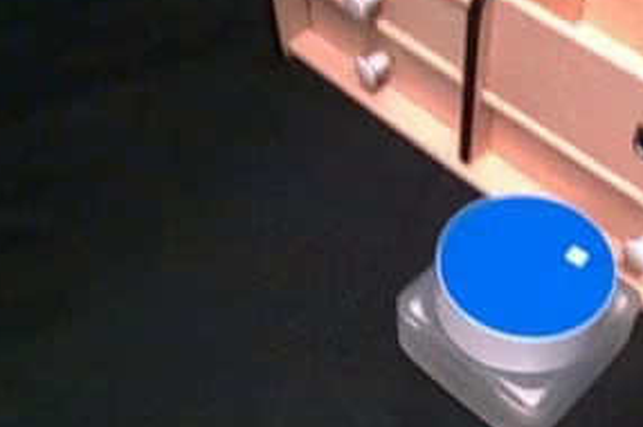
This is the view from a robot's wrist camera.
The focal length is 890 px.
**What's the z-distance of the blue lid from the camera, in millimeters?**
264

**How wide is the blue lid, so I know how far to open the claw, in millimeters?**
52

